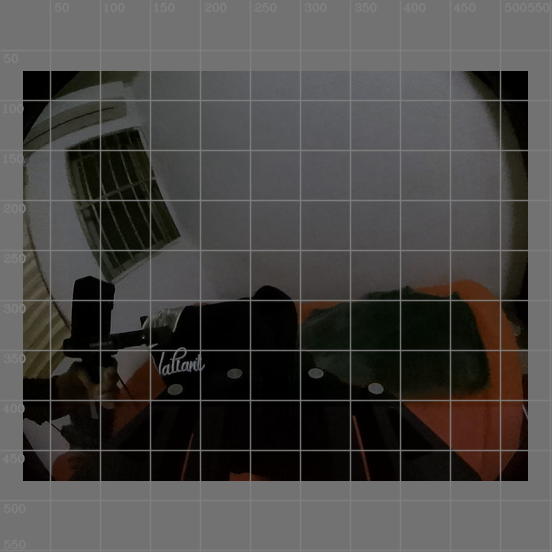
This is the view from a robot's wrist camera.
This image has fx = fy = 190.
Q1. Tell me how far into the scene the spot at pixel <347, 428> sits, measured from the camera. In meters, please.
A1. 0.051 metres

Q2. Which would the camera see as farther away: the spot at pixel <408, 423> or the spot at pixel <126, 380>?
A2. the spot at pixel <126, 380>

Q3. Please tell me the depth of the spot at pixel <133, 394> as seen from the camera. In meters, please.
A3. 0.355 metres

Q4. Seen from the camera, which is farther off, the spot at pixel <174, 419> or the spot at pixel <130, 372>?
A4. the spot at pixel <130, 372>

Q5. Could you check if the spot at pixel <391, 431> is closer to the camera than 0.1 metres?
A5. yes

